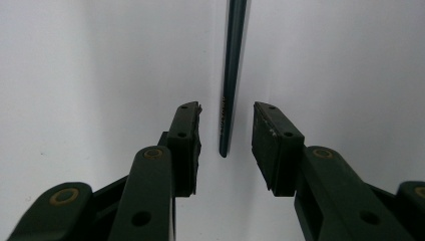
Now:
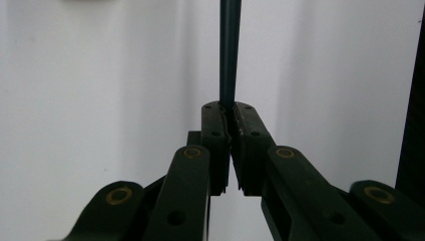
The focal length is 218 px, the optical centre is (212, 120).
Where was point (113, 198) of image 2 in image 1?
on the gripper
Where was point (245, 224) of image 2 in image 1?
[238, 220]
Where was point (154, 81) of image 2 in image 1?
[86, 17]
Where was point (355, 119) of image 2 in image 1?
[421, 81]
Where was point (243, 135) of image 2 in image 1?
on the gripper
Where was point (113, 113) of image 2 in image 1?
[30, 74]
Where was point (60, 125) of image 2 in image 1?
out of view
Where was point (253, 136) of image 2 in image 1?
on the gripper
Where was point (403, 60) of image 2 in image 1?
out of view
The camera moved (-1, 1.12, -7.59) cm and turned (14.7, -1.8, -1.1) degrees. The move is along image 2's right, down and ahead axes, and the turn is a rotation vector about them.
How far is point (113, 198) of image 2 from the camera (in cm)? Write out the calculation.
In image 1: it moves with the camera, so can't triangulate
Depth ~ 5.2 cm
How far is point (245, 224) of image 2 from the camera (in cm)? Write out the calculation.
In image 1: (238, 220)
Lens distortion: small
With the camera's turn undone = (238, 220) rotated by (-14.7, 1.8, 1.1) degrees = (247, 300)
Disparity in y = 300 - 224 = 76 px
Pixels from centre = 300 - 120 = 180 px
Depth = (focal length * move down - pixels from centre * move ahead) / disparity = (218 * 1.12 - 180 * (-7.59)) / 76 = (244.16 - (-1366.2)) / 76 = 1610.36 / 76 = 21.2 cm
